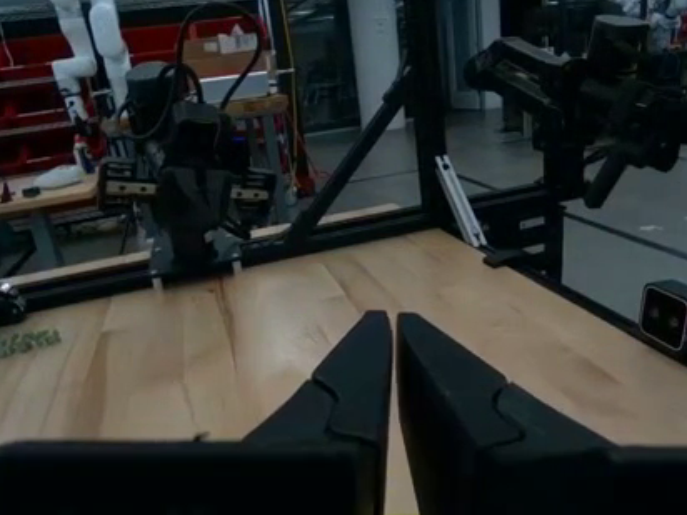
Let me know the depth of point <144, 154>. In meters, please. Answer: 0.576 meters.
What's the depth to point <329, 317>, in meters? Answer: 0.564 meters.
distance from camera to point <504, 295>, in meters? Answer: 0.580 meters.
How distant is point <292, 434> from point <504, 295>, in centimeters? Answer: 55.0 centimeters.
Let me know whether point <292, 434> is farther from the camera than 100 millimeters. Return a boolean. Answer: False
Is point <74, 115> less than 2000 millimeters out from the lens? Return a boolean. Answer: False
